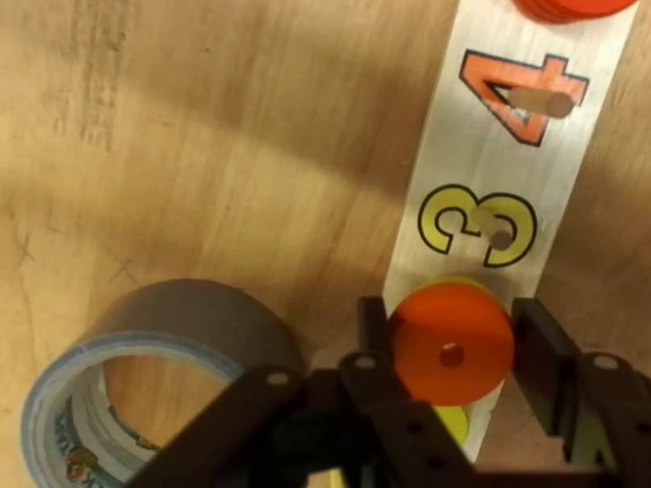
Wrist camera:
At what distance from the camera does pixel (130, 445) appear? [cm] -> approximately 24.6 centimetres
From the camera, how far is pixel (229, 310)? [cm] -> approximately 21.3 centimetres
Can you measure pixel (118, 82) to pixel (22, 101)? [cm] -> approximately 3.6 centimetres
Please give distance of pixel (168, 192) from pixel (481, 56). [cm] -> approximately 12.1 centimetres
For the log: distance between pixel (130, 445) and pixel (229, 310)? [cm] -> approximately 8.3 centimetres
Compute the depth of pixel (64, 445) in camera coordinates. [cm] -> approximately 21.5 centimetres
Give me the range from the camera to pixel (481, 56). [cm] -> approximately 19.7 centimetres
